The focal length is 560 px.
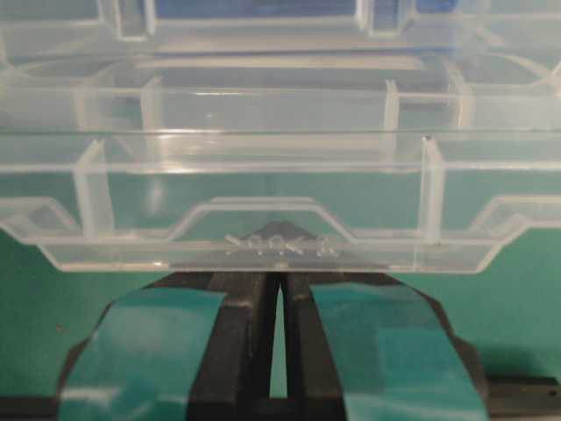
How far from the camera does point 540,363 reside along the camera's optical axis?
36.8 cm

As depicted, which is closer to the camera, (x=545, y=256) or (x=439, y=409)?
(x=439, y=409)

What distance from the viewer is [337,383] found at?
69 millimetres

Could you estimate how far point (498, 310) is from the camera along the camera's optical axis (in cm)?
35.8

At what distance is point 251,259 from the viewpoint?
104mm

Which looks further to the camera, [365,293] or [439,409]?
[365,293]

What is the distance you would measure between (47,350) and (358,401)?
1.223 feet

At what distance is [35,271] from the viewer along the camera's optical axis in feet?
1.22

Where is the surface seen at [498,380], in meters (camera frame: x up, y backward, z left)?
(-0.116, -0.372, -0.153)

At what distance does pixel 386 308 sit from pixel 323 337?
1.3cm

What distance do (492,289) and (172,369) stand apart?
32.3cm

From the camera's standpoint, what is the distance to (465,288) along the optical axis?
35.5 centimetres

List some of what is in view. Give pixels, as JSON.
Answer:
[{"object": "lid", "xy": [280, 246]}]

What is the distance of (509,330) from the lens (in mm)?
362

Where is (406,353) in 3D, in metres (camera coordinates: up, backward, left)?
(-0.020, -0.074, -0.018)

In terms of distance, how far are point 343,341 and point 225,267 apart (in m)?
0.03

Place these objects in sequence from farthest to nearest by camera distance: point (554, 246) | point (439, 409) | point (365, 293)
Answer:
point (554, 246), point (365, 293), point (439, 409)

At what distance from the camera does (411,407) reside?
64 millimetres
